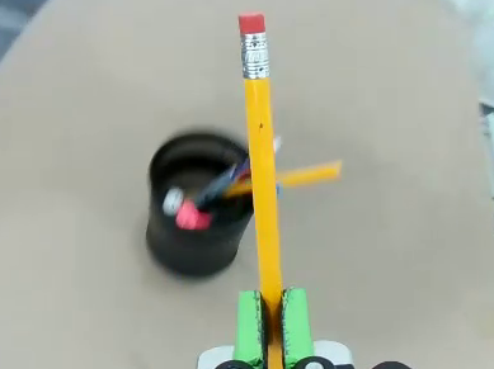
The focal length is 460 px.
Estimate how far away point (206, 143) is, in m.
0.337
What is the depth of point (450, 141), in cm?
53.9
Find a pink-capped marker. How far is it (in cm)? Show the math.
Location: (192, 220)
Endpoints: (179, 209), (206, 229)
Size in pixels = sqrt((206 - 179)**2 + (229 - 209)**2) = 34 px
Actual size ~ 2.2 cm
Depth = focal length * actual size / size in pixels = 460 * 2.2 / 34 = 29.8 cm
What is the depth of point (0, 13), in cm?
172.5
